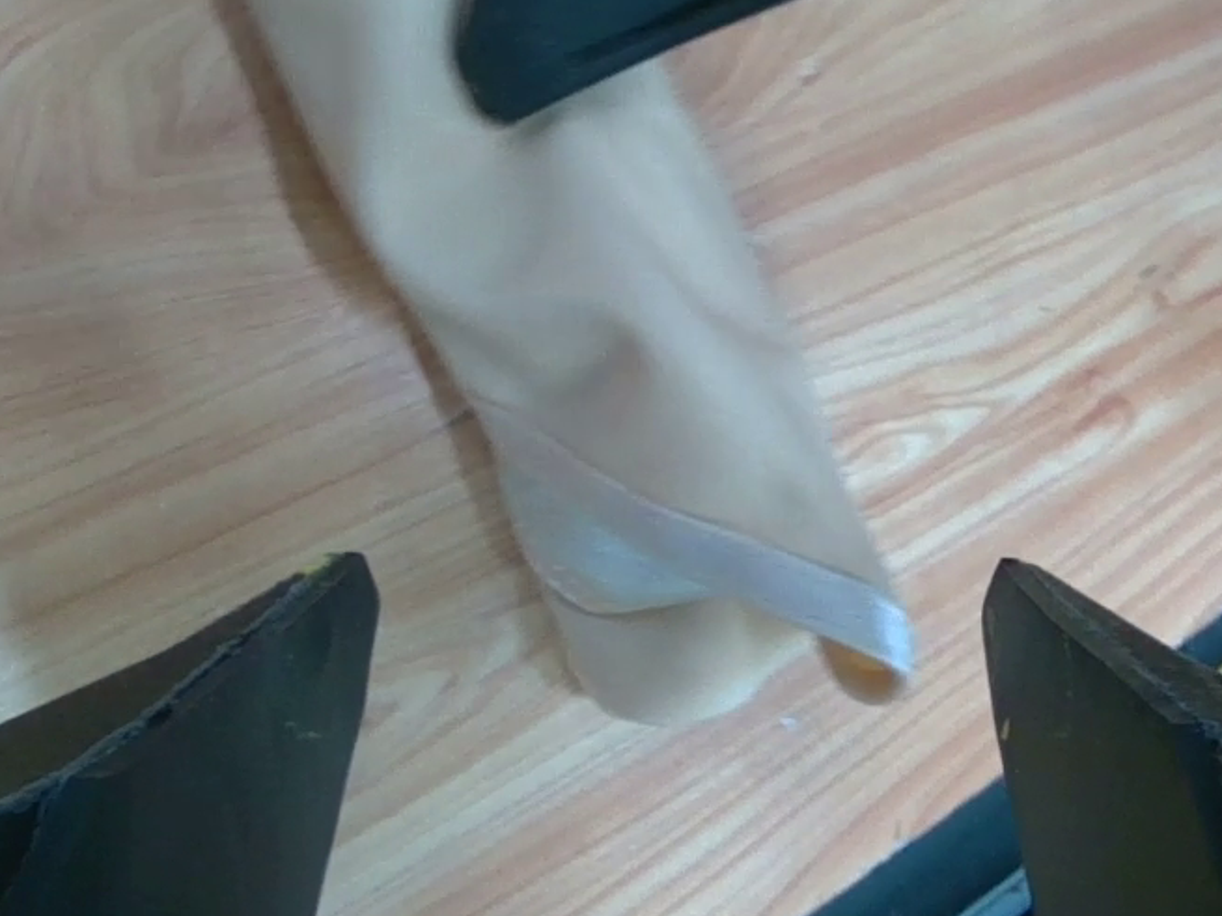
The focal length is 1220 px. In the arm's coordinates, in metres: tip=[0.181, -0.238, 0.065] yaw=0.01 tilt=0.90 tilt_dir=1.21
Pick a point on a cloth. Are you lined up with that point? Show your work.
Cloth: pixel (547, 226)
Where the gripper would land, going straight down: (586, 556)
Offset right in the picture ≈ -0.008 m
Offset up in the picture ≈ 0.048 m
Picture right, in the arm's axes = (cos(yaw), sin(yaw)) = (cos(0.01), sin(0.01)) = (1.000, 0.010)
Picture up, in the arm's axes = (-sin(yaw), cos(yaw)) = (-0.010, 1.000)
Move = offset right × picture right + offset up × picture up = -0.008 × (1.000, 0.010) + 0.048 × (-0.010, 1.000) = (-0.008, 0.048) m
Goal = tip + move = (0.181, -0.238) + (-0.008, 0.048) = (0.173, -0.190) m
Length of the move = √((-0.008)² + 0.048²) = 0.049 m
Lined up (within 0.02 m)? 0.049 ≥ 0.02, so no
